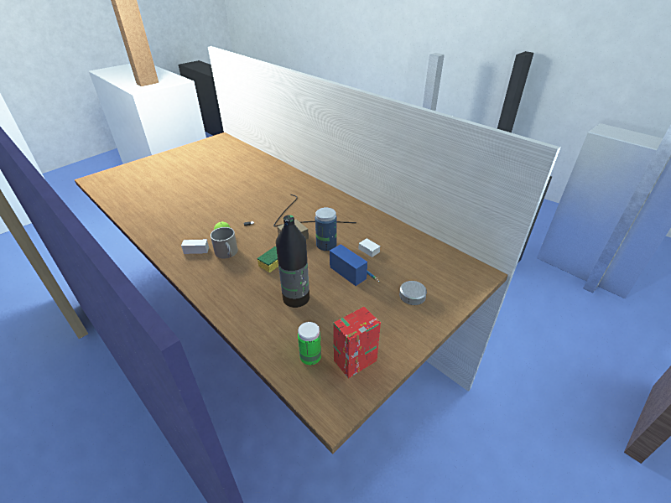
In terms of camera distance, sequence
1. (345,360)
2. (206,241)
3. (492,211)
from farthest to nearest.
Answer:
(206,241) > (492,211) > (345,360)

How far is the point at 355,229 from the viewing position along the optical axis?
5.183 ft

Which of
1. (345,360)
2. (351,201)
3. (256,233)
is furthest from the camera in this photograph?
(351,201)

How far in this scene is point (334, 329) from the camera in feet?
3.279

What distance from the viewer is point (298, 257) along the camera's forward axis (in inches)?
44.34

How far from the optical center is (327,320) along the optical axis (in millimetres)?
1203

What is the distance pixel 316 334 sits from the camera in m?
1.014

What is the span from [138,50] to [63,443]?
2.104 metres

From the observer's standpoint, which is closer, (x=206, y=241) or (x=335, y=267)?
(x=335, y=267)

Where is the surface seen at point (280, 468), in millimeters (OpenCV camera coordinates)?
(-216, 851, 1544)

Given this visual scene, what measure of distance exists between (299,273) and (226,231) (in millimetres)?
445

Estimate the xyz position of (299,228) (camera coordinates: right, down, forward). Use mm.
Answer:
(-136, -88, 1506)

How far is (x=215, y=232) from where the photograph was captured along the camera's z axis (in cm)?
144.8

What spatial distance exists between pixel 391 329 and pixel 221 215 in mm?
904

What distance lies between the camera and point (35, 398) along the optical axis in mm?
1783

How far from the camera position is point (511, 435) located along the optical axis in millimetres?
1641

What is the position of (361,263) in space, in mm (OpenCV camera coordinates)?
(87, 40, 1294)

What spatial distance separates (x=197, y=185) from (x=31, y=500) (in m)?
1.385

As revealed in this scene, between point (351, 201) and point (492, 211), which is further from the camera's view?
point (351, 201)

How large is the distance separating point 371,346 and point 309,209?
2.702 ft

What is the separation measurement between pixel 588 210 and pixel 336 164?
4.822 feet

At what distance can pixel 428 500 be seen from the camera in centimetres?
145.2
